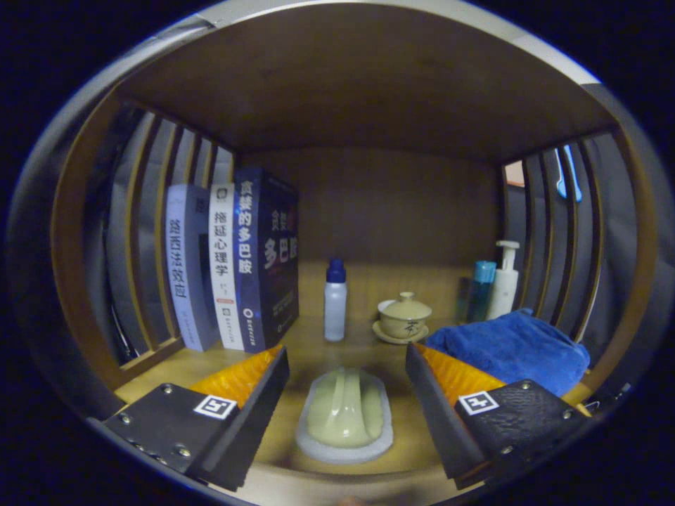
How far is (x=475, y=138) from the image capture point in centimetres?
27.6

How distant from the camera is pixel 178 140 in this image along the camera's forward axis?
8.63 inches

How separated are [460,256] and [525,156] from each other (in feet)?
0.86

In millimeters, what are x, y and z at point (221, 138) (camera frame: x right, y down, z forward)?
(-201, -228, 313)

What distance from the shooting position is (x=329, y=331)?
0.32m

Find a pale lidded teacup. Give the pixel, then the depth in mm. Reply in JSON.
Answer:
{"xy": [404, 317], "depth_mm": 287}

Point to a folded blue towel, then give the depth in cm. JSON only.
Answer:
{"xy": [512, 349], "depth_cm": 17.2}

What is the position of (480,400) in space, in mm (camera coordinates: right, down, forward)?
(55, 66, 58)

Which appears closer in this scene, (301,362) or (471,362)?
(471,362)

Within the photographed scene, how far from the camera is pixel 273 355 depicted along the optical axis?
0.421 feet

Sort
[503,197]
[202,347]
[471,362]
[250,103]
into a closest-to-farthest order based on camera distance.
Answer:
1. [471,362]
2. [250,103]
3. [202,347]
4. [503,197]

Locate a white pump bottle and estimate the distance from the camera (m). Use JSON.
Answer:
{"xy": [504, 281], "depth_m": 0.300}

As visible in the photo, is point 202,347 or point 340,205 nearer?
point 202,347

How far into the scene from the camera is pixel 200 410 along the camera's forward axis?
5.5cm

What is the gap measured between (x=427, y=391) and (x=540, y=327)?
0.801 feet

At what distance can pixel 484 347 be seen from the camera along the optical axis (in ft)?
0.60

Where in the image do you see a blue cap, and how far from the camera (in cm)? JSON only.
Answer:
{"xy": [335, 275], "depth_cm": 31.5}

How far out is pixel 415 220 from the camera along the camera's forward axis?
0.40 metres

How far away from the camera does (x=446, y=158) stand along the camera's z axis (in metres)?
0.38

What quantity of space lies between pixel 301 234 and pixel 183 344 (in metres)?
0.29

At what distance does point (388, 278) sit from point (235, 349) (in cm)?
29.1

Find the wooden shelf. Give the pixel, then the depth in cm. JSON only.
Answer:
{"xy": [379, 91], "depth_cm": 20.1}
